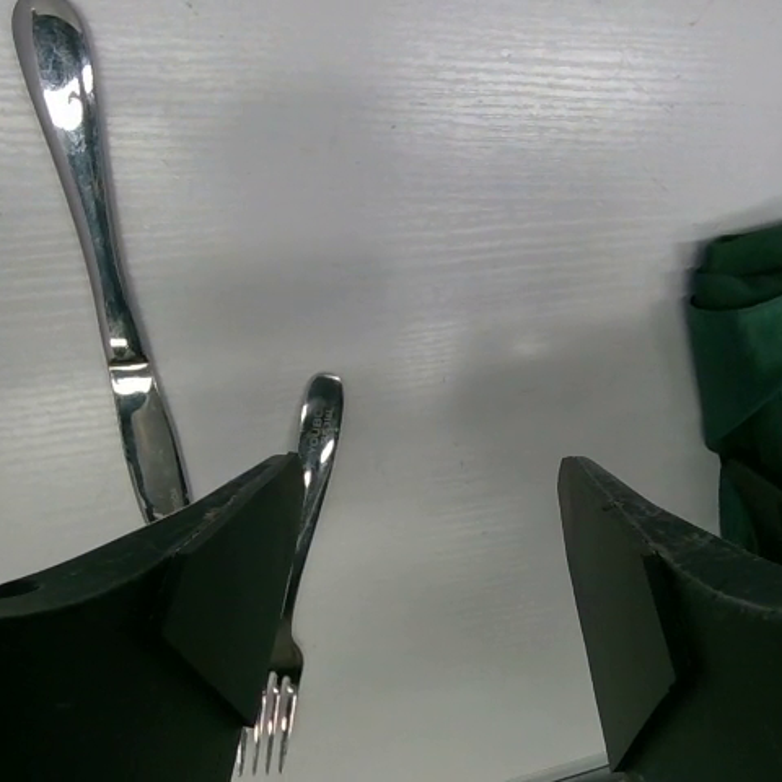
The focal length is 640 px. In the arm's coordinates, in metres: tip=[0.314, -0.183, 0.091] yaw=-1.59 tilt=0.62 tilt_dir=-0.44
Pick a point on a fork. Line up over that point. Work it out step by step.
Fork: at (325, 395)
Spot straight below the gripper: (370, 374)
Error right in the image: about -0.017 m
Error up in the image: about -0.005 m
Image right, in the arm's axes = (cos(yaw), sin(yaw)) = (cos(-1.59), sin(-1.59)) = (-0.019, -1.000)
Image up, in the arm's axes = (-sin(yaw), cos(yaw)) = (1.000, -0.019)
Move = error right * image right + error up * image up = -0.017 * (-0.019, -1.000) + (-0.005) * (1.000, -0.019) = (-0.005, 0.017) m
New position = tip + move = (0.314, -0.183) + (-0.005, 0.017) = (0.309, -0.166) m
Distance to move = sqrt((-0.005)^2 + 0.017^2) = 0.018 m
Already lined up (within 0.02 m)? 0.018 < 0.02, so yes
